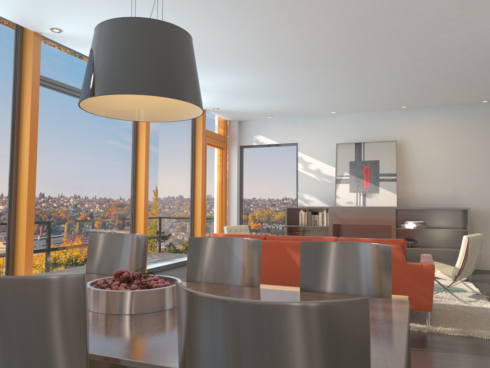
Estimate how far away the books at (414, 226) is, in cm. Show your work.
Endpoints: (400, 226), (427, 225)
Real size ≈ 51.4 cm
Size in the image = √((427 − 400)² + (226 − 225)²) = 27 px
Focal length ≈ 420 px
Depth = focal length × real size ÷ size in the image = 420 × 51.4 ÷ 27 = 799.6 cm
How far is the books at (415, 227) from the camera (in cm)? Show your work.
Endpoints: (399, 227), (427, 227)
Real size ≈ 52.6 cm
Size in the image = 427 − 399 = 28 px
Depth = focal length × real size ÷ size in the image = 420 × 52.6 ÷ 28 = 789.0 cm
